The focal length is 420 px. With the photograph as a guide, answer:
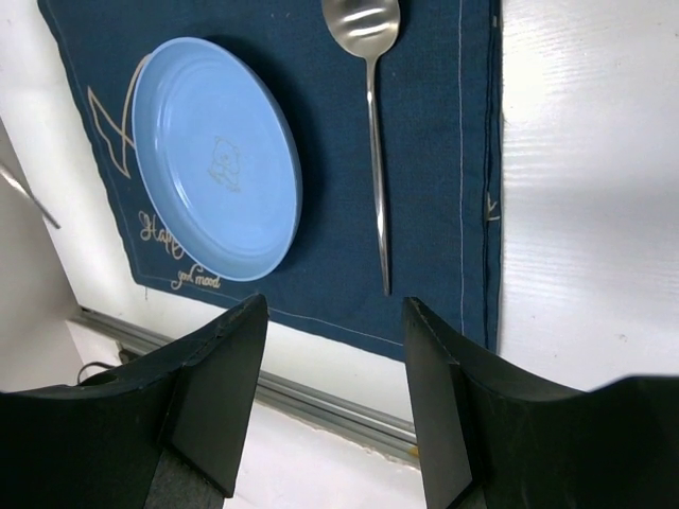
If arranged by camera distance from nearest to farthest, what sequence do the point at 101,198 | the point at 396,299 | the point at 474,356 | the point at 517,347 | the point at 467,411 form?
the point at 467,411, the point at 474,356, the point at 517,347, the point at 396,299, the point at 101,198

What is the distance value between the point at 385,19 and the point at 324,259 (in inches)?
6.99

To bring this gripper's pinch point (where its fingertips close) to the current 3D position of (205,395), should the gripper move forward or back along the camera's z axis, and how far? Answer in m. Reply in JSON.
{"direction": "back", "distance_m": 0.060}

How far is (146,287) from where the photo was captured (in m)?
0.55

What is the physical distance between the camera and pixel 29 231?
2.329ft

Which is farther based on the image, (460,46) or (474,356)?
(460,46)

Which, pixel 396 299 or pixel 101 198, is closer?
pixel 396 299

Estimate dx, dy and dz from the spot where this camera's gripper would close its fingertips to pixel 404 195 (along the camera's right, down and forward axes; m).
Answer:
(0.043, -0.056, 0.126)

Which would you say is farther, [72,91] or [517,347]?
[72,91]

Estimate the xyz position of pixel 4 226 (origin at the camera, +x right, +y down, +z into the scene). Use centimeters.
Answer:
(-57.2, -4.2, 68.3)

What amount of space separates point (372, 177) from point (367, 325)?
4.80 inches

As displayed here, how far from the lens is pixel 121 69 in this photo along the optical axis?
39.7 cm

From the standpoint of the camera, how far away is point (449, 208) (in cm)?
26.0

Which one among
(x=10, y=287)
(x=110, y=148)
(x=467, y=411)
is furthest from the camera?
(x=10, y=287)

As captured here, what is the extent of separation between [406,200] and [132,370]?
0.22m

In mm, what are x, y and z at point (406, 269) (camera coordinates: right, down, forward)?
(41, 13, 296)

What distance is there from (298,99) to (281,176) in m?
0.06

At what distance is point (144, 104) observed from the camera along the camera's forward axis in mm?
367

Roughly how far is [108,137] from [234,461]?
45.6 cm

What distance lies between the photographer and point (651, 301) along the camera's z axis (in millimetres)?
216

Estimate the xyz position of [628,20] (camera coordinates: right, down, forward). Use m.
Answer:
(0.122, -0.101, 0.180)

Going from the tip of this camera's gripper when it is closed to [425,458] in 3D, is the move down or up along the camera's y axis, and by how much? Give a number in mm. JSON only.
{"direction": "down", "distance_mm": 33}

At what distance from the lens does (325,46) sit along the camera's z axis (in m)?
0.27

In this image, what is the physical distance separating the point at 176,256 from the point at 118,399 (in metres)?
0.44

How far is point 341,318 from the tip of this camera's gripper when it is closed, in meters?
0.21

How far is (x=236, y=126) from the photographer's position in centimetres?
33.6

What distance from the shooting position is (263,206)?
0.35 meters
